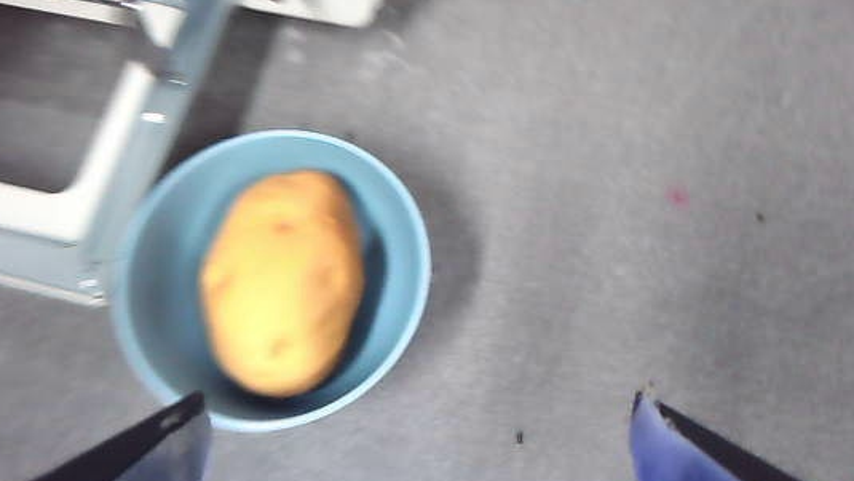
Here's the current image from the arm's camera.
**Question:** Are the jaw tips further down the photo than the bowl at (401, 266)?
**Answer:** yes

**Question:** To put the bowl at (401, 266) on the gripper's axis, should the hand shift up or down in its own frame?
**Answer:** down

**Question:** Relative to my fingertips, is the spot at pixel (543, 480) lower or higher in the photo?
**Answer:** lower

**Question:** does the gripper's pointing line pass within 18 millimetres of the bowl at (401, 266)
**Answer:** no

